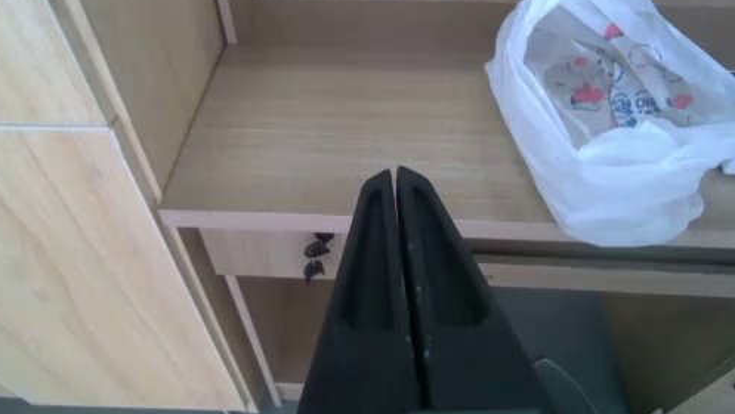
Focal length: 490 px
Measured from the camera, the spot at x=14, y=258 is 0.488 m away.
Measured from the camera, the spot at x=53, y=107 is 0.352 m away.
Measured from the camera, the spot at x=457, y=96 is 0.570 m away.
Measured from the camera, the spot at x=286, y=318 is 0.866 m away.
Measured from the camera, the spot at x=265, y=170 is 0.486 m away.
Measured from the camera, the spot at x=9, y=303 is 0.555 m away.
